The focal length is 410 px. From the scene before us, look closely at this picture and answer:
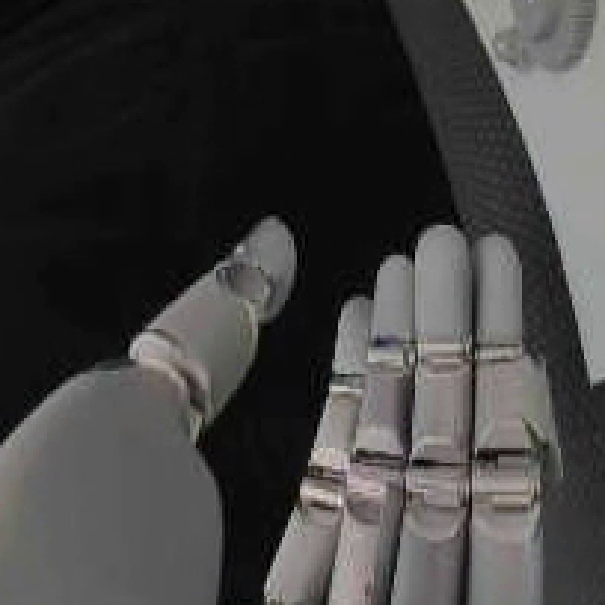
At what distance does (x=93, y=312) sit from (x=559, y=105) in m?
0.808

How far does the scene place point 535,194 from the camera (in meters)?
0.252

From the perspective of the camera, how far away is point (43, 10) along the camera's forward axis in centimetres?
141.5

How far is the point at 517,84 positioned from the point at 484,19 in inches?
1.96

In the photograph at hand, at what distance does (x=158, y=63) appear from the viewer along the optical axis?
3.399ft

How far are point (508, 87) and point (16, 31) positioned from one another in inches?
78.84

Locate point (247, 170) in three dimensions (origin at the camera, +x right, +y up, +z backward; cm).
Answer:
(-10.9, 22.1, -83.3)

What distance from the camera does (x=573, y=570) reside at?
218 mm

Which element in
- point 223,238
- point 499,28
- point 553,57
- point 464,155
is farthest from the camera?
point 223,238

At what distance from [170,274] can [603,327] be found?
0.705m

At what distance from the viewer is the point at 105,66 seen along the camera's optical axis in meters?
1.095

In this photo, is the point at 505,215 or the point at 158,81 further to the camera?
the point at 158,81

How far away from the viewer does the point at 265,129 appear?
87.1 cm

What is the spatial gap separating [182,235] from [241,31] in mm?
543

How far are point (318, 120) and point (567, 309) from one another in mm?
670

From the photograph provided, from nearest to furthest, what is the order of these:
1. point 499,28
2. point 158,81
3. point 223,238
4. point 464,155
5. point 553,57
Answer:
point 553,57 < point 499,28 < point 464,155 < point 223,238 < point 158,81

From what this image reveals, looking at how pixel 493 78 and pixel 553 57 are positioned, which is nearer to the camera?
pixel 553 57

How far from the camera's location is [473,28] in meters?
0.290

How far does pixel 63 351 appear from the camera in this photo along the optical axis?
28.92 inches

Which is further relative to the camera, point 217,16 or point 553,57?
point 217,16

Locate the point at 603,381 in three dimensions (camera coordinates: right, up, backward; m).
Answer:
(0.170, -0.027, -0.195)

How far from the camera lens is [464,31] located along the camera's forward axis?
0.307 m

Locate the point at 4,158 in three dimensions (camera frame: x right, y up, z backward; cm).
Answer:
(-91.2, 40.6, -104.6)
